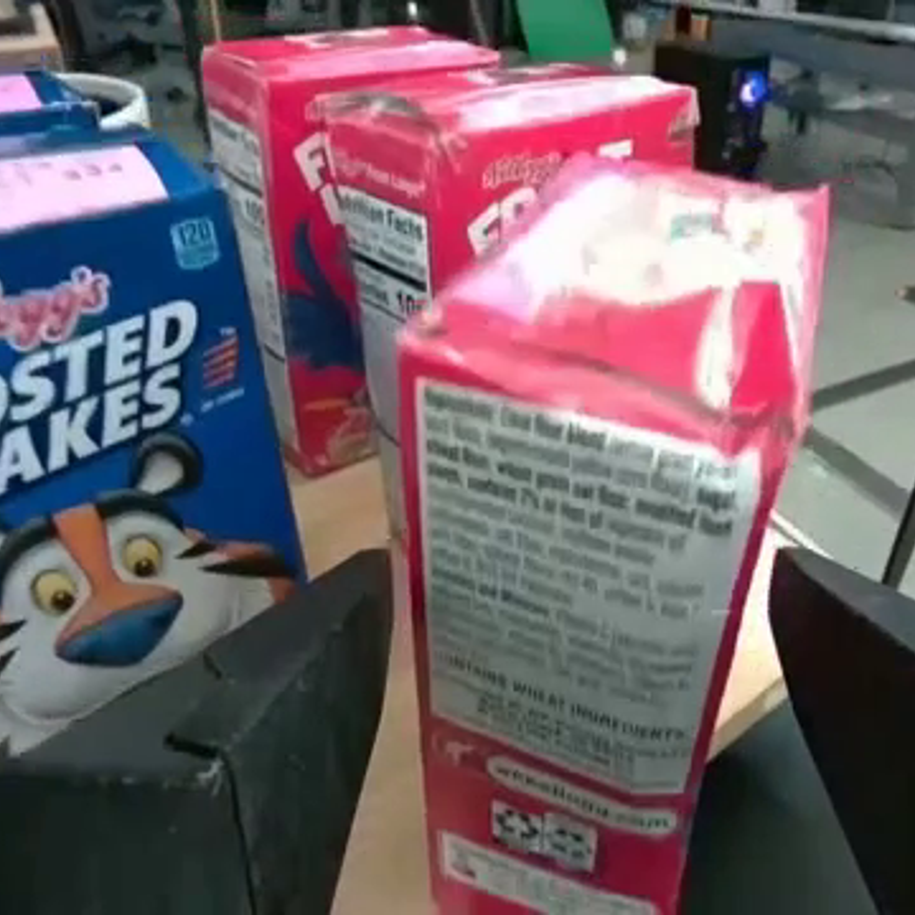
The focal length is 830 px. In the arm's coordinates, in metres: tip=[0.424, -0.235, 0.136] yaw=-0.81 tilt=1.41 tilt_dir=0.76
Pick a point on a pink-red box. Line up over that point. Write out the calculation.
Pink-red box: pixel (606, 512)
Where the gripper would land: (604, 596)
Gap right in the picture ≈ -0.002 m
Gap up in the picture ≈ -0.017 m (as if seen from straight overhead; perspective puts the point's pixel above the landing spot)
Picture right, in the arm's axes = (cos(yaw), sin(yaw)) = (cos(-0.81), sin(-0.81)) = (0.689, -0.724)
Picture up, in the arm's axes = (-sin(yaw), cos(yaw)) = (0.724, 0.689)
Move = gap right × picture right + gap up × picture up = -0.002 × (0.689, -0.724) + (-0.017) × (0.724, 0.689) = (-0.014, -0.010) m
Goal = tip + move = (0.424, -0.235) + (-0.014, -0.010) = (0.410, -0.245) m
Distance to move = √((-0.014)² + (-0.010)²) = 0.017 m
Lined up before moving (within 0.02 m)? 0.017 < 0.02, so yes
